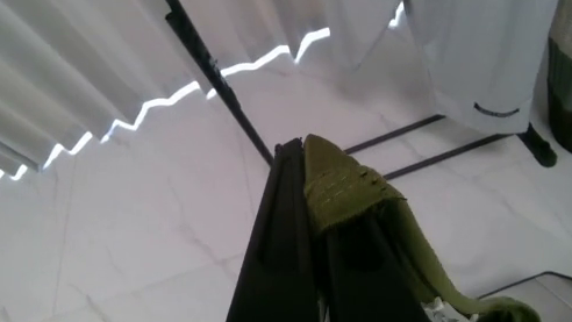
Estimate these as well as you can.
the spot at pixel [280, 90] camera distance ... 1.52 metres
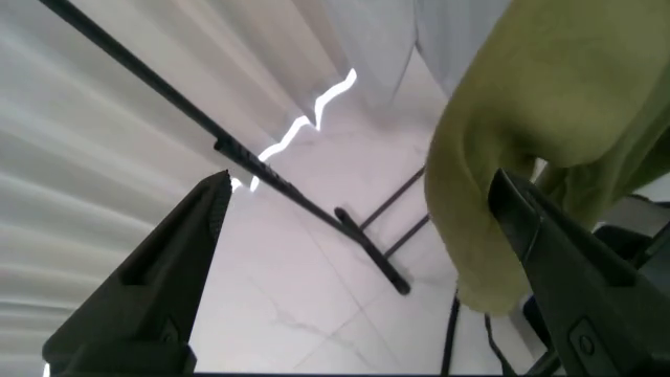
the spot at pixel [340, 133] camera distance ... 1.45 metres
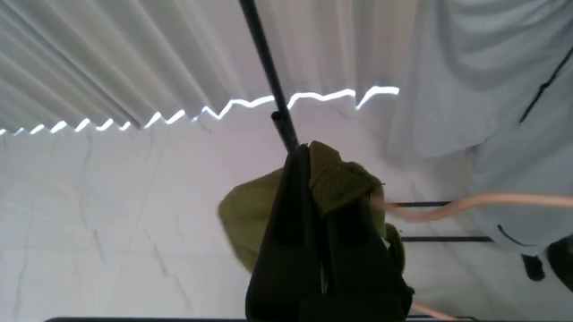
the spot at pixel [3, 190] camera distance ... 1.74 metres
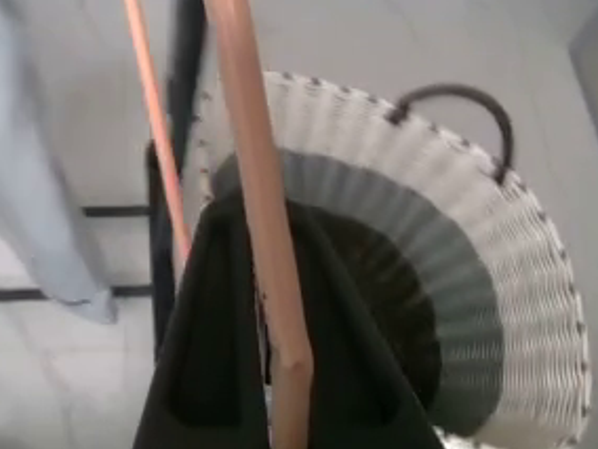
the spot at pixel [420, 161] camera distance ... 0.86 metres
